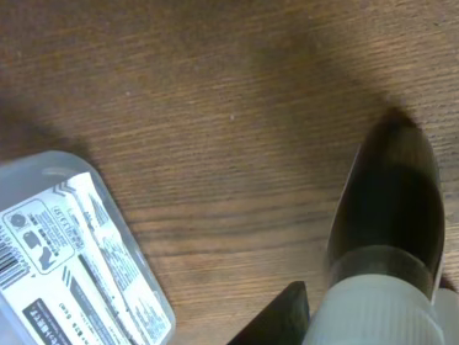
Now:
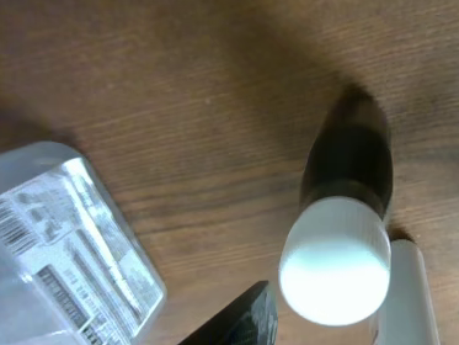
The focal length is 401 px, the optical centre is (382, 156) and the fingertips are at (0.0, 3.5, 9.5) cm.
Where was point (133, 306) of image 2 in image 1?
[135, 341]
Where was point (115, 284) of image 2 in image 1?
[116, 317]
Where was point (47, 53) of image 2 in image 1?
[62, 54]
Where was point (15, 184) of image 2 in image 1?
[11, 203]
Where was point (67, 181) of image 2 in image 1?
[72, 199]
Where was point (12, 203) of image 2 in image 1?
[4, 227]
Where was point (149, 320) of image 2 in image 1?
out of view
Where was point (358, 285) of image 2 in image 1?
out of view
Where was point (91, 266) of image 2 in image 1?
[90, 298]
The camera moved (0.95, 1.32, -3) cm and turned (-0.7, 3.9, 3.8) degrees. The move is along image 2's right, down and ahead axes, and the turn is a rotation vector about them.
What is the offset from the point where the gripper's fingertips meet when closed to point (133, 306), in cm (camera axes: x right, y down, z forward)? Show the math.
Match in image 1: (135, 341)
Lens distortion: small
With the camera's turn undone = (135, 341) rotated by (0.7, -3.9, -3.8) degrees = (111, 361)
Shift in y = 361 - 306 = 55 px
Pixels from centre = 361 - 156 = 205 px
Depth = (focal length * move down - pixels from centre * move ahead) / shift = (401 * 1.32 - 205 * (-3)) / 55 = (529.32 - (-615)) / 55 = 1144.32 / 55 = 20.8 cm
Right of the camera: about -13.1 cm
Down from the camera: about 7.8 cm
From the fingertips = (right, down, depth) - fingertips = (-13.1, 7.8, 20.8) - (0.0, 3.5, 9.5) = (-13.1, 4.3, 11.3) cm
Is that point where the fingertips would close? no
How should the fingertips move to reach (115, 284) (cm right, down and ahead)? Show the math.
Match in image 1: (116, 317)
Lens distortion: small
With the camera's turn undone = (116, 317) rotated by (0.7, -3.9, -3.8) degrees = (88, 338)
Shift in y = 338 - 284 = 54 px
Pixels from centre = 338 - 156 = 182 px
Depth = (focal length * move down - pixels from centre * move ahead) / shift = (401 * 1.32 - 182 * (-3)) / 54 = (529.32 - (-546)) / 54 = 1075.32 / 54 = 19.9 cm
Right of the camera: about -13.4 cm
Down from the camera: about 6.4 cm
From the fingertips = (right, down, depth) - fingertips = (-13.4, 6.4, 19.9) - (0.0, 3.5, 9.5) = (-13.4, 2.9, 10.4) cm
Is that point where the fingertips would close? no
